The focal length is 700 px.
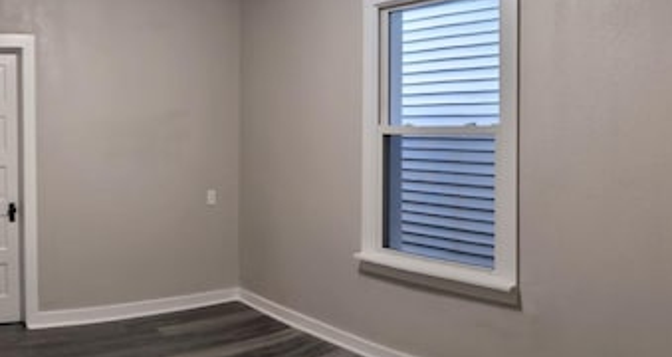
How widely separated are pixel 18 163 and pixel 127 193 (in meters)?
0.73

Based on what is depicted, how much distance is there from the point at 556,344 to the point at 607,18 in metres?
1.49

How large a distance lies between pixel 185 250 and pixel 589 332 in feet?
10.8

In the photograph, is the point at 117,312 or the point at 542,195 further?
the point at 117,312

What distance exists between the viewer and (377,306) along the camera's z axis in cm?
412

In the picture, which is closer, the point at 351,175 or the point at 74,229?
the point at 351,175

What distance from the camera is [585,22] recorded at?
3.08 meters

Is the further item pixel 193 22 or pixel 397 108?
pixel 193 22

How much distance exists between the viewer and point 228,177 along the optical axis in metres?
5.59

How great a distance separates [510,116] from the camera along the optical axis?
11.0 feet

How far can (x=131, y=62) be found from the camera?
5235 mm

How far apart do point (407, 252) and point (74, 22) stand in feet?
9.35

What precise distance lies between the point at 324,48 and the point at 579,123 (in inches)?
77.2

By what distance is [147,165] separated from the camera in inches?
209

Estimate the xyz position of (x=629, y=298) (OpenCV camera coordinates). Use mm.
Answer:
(1285, 524, 2970)

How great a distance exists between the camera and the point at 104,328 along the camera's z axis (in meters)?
4.97

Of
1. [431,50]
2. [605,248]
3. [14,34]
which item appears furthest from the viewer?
[14,34]

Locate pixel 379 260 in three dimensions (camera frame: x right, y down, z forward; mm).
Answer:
(257, 476, 4049)

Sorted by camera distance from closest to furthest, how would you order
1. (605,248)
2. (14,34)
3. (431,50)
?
(605,248) → (431,50) → (14,34)

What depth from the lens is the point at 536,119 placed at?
3270mm

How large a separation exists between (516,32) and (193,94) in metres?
2.86

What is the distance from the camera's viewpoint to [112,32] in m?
5.18

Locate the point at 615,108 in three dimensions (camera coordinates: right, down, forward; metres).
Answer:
(1.22, -0.31, 3.00)
